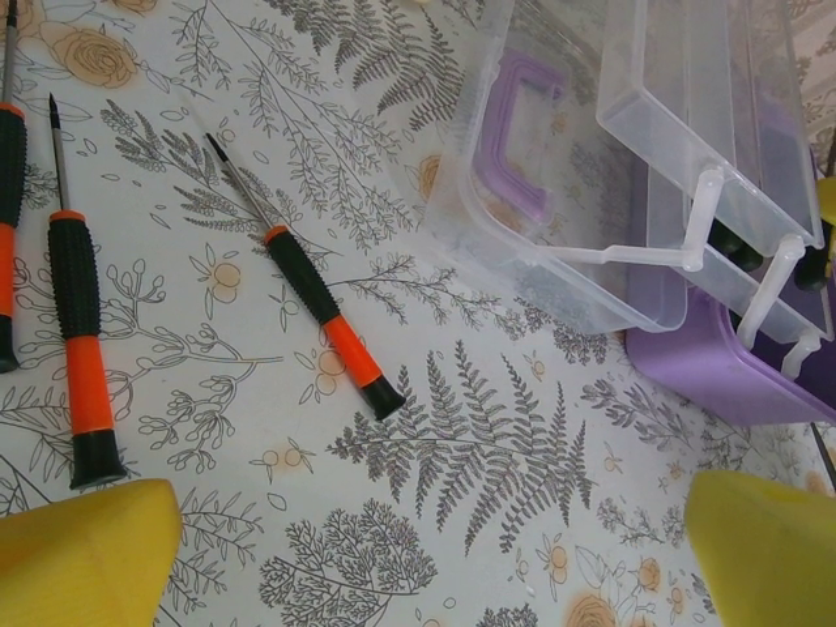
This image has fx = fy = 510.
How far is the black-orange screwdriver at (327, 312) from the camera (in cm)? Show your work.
True size ≈ 14.5 cm
Endpoints: (211, 135), (392, 411)
Apparent size = √((392 - 211)² + (411 - 135)²) = 330 px
Distance = focal length × true size / apparent size = 510 × 14.5 / 330 = 22.4 cm
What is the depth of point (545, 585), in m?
0.251
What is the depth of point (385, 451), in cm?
22.7
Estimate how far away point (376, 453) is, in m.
0.224
